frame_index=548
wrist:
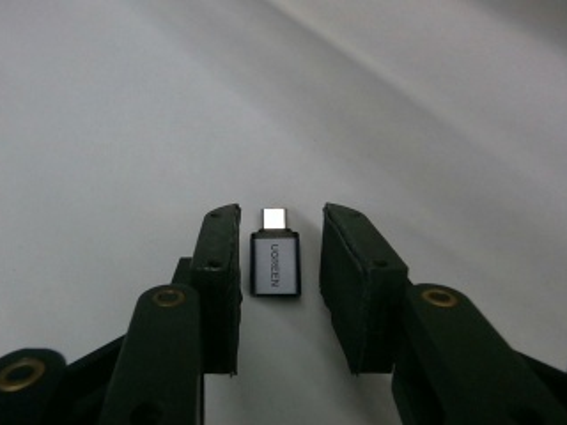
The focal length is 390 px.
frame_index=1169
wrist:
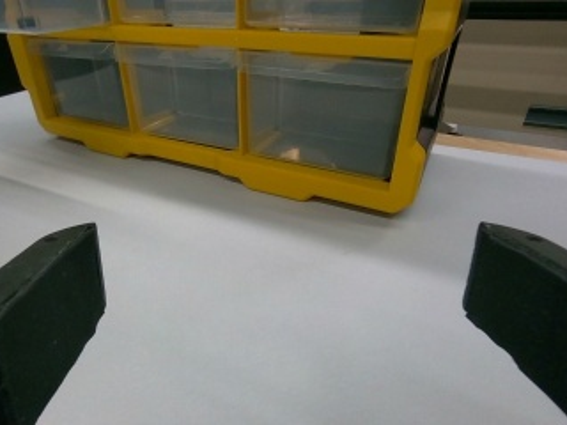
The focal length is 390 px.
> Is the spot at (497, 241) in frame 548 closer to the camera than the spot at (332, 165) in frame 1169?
Yep.
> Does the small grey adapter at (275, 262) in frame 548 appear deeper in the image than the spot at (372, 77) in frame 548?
Nope.
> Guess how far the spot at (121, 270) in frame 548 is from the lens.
11.5 cm.
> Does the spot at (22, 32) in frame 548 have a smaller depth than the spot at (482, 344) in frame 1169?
Yep.
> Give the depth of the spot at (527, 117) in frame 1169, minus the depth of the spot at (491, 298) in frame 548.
116.4 cm.
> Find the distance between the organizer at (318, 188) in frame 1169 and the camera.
28.8 cm.
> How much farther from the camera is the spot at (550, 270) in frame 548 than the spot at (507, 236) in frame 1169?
2.6 cm.
